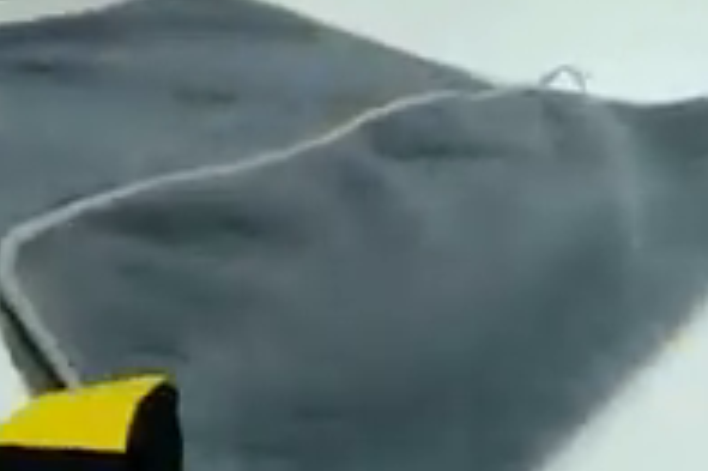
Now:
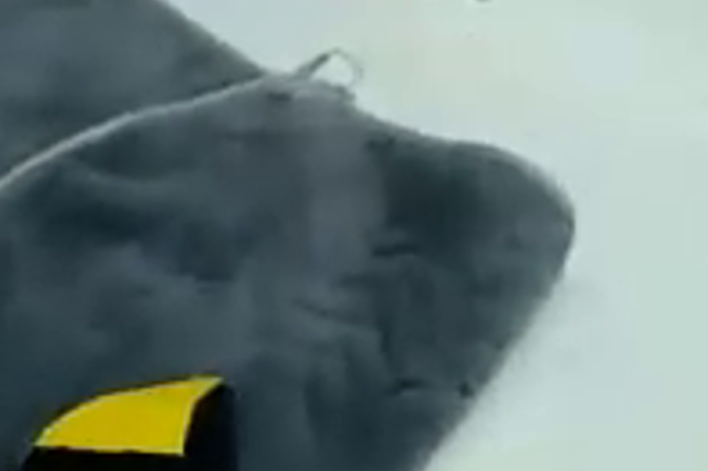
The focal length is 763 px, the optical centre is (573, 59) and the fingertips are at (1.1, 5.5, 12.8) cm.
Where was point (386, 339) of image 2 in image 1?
[636, 253]
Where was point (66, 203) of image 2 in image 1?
[355, 158]
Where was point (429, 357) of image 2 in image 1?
[666, 273]
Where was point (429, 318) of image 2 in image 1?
[672, 234]
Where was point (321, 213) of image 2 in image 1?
[582, 167]
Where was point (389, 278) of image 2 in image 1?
[641, 207]
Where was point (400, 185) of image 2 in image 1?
[646, 145]
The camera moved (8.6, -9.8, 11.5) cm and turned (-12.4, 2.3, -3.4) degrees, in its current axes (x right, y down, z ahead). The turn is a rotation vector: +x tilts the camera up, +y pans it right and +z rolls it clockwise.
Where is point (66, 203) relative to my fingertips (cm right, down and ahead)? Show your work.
In image 1: (355, 158)
Lens distortion: too large to triangulate
Estimated depth ~ 23.3 cm
Right of the camera ~ -18.8 cm
Down from the camera ~ 5.3 cm
Offset = (right, down, depth) - fingertips = (-18.8, 5.3, 23.3) - (1.1, 5.5, 12.8) = (-19.9, -0.2, 10.5) cm
Would closing now pinch that exact spot? no
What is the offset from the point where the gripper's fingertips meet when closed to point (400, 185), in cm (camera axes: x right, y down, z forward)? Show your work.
In image 1: (646, 145)
Lens distortion: small
With the camera's turn undone = (646, 145) rotated by (12.4, -2.3, 3.4) degrees = (615, -17)
Parallax in x = 615 - 400 = 215 px
Pixels from centre = 615 - 573 = 42 px
Depth = (focal length * move right - pixels from centre * move ahead) / parallax = (763 * 8.6 - 42 * 11.5) / 215 = (6561.8 - 483) / 215 = 6078.8 / 215 = 28.3 cm
Right of the camera ~ -6.6 cm
Down from the camera ~ 4.8 cm
Offset = (right, down, depth) - fingertips = (-6.6, 4.8, 28.3) - (1.1, 5.5, 12.8) = (-7.7, -0.7, 15.5) cm
Would closing now pinch that exact spot? no
